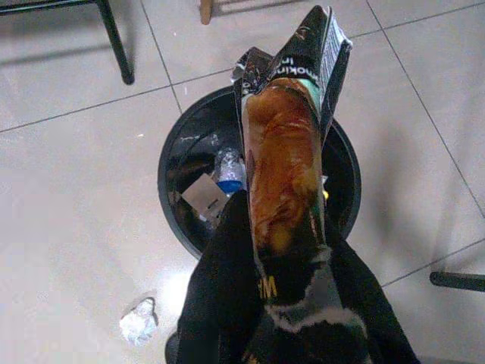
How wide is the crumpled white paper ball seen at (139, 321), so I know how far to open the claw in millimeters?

64 mm

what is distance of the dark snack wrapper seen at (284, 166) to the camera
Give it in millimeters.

60 mm

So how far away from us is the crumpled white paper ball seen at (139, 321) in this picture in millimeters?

534 mm

